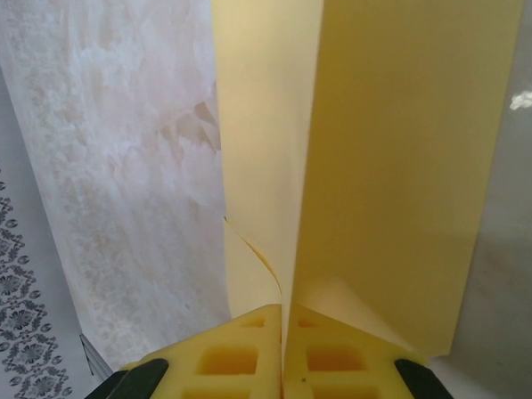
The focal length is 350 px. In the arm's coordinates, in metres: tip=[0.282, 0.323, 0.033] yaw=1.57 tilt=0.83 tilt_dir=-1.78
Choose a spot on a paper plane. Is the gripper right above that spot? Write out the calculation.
Paper plane: at (397, 150)
Spot straight below the gripper: (319, 299)
Offset right in the picture ~ 0.018 m
Offset up in the picture ~ 0.046 m
Picture right, in the arm's axes = (cos(yaw), sin(yaw)) = (cos(1.57), sin(1.57)) = (0.001, 1.000)
Picture up, in the arm's axes = (-sin(yaw), cos(yaw)) = (-1.000, 0.001)
Move = offset right * picture right + offset up * picture up = 0.018 * (0.001, 1.000) + 0.046 * (-1.000, 0.001) = (-0.046, 0.018) m
Goal = tip + move = (0.282, 0.323) + (-0.046, 0.018) = (0.236, 0.341) m
Length of the move = sqrt((-0.046)**2 + 0.018**2) = 0.049 m
Lined up (within 0.02 m)? 0.049 >= 0.02, so no
